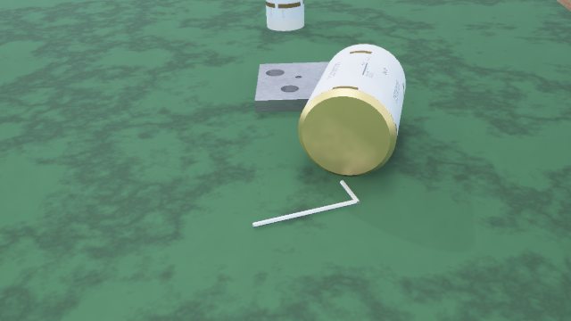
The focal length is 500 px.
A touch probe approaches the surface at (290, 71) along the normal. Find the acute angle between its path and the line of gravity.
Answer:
Approximately 0°.
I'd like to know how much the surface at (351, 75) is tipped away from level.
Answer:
Approximately 1°.
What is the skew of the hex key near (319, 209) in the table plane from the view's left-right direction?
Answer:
Approximately 18°.
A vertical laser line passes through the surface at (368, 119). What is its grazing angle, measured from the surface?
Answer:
Approximately 0°.
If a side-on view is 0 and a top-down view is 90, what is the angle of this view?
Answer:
Approximately 31°.
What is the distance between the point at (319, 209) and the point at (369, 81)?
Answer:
Approximately 10 cm.
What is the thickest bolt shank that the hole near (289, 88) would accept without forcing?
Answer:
Approximately 2 cm.
